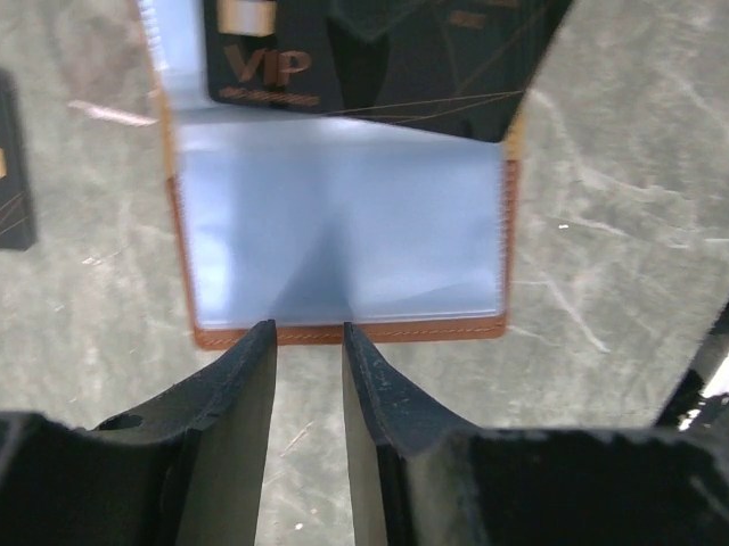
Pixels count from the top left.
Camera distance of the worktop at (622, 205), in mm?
Looks like 158 mm.
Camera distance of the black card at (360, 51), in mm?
Looks like 123 mm.
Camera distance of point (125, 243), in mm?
Looks like 154 mm.
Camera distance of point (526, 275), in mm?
Looks like 165 mm.
